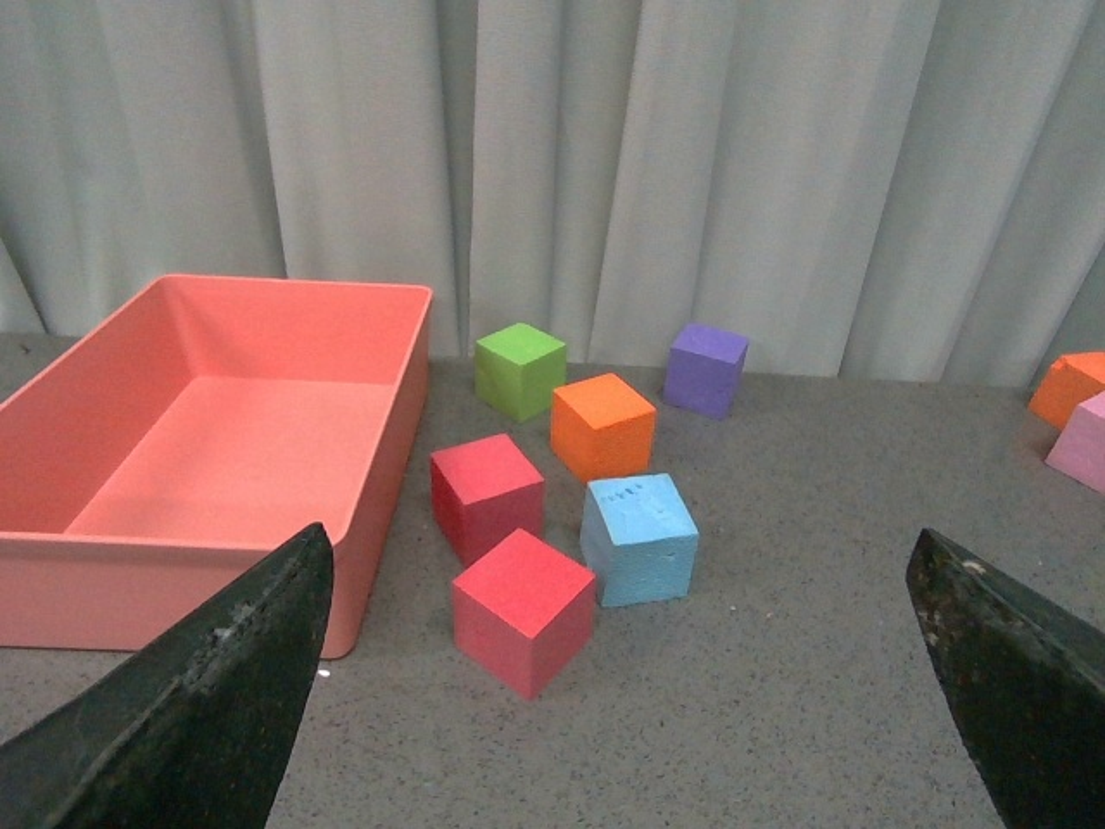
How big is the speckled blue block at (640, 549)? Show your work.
Physical span ≈ 8.2 cm
Opposite edges: (631, 477), (648, 602)
Span in the image = √((648 − 631)² + (602 − 477)²) = 126 px
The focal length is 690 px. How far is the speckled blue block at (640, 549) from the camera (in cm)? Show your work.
Distance from the camera = focal length × physical span ÷ span in the image = 690 × 8.2 ÷ 126 = 44.9 cm
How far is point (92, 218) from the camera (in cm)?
66.6
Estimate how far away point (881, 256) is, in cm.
68.3
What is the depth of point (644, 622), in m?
0.442
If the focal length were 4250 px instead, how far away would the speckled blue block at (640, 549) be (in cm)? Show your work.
Distance from the camera = focal length × physical span ÷ span in the image = 4250 × 8.2 ÷ 126 = 276.6 cm
